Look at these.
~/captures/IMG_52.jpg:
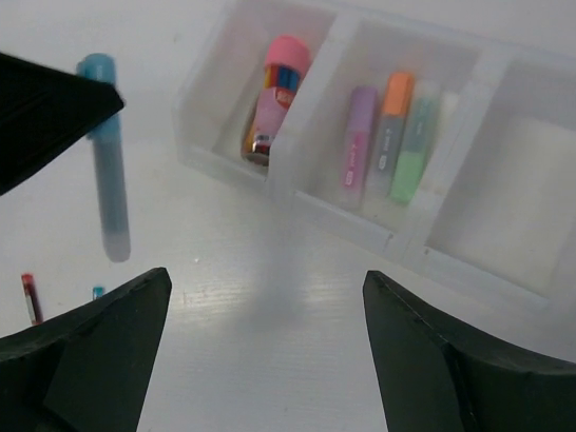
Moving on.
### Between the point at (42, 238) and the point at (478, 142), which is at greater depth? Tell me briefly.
The point at (42, 238), I'd say.

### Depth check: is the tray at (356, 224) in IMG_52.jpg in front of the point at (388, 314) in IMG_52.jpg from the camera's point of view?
no

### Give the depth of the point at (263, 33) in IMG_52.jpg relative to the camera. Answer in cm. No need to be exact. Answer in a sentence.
It's roughly 43cm from the lens.

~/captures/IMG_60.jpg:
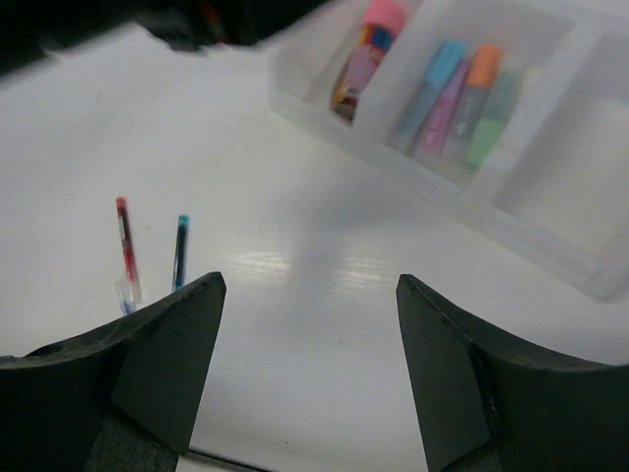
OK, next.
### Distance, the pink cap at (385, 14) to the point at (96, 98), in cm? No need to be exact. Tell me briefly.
About 42cm.

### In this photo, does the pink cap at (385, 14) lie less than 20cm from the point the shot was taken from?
no

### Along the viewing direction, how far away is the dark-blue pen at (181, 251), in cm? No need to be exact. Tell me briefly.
46cm from the camera.

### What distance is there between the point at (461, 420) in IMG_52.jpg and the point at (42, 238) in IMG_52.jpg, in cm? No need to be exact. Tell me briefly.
Approximately 53cm.

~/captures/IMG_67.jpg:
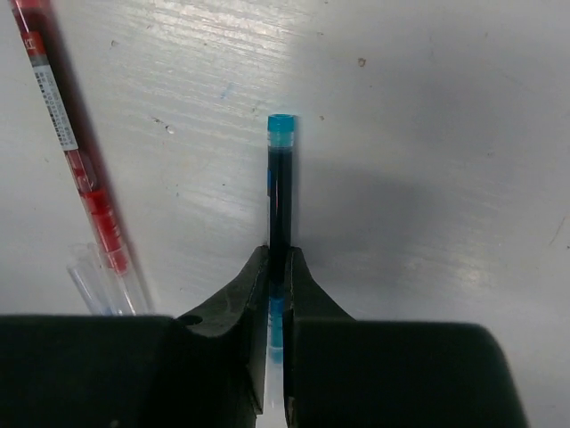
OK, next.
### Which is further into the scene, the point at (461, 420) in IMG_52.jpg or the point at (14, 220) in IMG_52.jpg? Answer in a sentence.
It would be the point at (14, 220) in IMG_52.jpg.

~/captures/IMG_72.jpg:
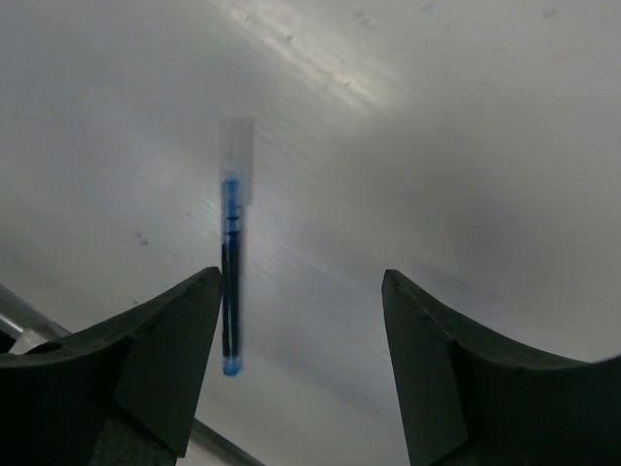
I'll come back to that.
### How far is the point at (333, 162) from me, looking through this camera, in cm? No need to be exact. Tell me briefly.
19cm or so.

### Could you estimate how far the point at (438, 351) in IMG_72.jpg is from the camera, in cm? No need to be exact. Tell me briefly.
Roughly 8cm from the viewpoint.

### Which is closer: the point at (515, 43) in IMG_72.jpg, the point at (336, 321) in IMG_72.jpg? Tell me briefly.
The point at (515, 43) in IMG_72.jpg, it seems.

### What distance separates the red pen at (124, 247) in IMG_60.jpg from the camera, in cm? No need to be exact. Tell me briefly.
About 49cm.

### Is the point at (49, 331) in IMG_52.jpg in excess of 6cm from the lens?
yes

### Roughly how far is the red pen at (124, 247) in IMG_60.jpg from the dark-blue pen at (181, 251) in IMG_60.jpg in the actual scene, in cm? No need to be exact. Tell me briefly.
~9cm

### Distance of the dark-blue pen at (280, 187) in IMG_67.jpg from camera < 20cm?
yes

